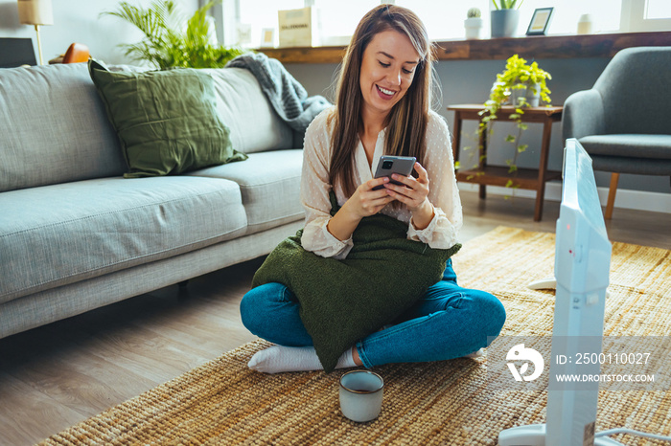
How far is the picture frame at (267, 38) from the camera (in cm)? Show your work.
Edges: (267, 27), (267, 47)
Physical span: about 15.6 cm
Span in the image = 47 - 27 = 20 px
Focal length: about 580 px
Distance from the camera = focal length * physical span / span in the image = 580 * 15.6 / 20 = 452.4 cm
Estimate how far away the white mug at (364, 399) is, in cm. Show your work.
Edges: (361, 370), (361, 422)
Physical span: about 10.9 cm
Span in the image = 422 - 370 = 52 px
Distance from the camera = focal length * physical span / span in the image = 580 * 10.9 / 52 = 121.6 cm
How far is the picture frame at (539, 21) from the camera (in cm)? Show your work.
Edges: (553, 7), (526, 35)
Physical span: about 21.8 cm
Span in the image = sqrt((553 - 526)^2 + (35 - 7)^2) = 39 px
Distance from the camera = focal length * physical span / span in the image = 580 * 21.8 / 39 = 324.2 cm
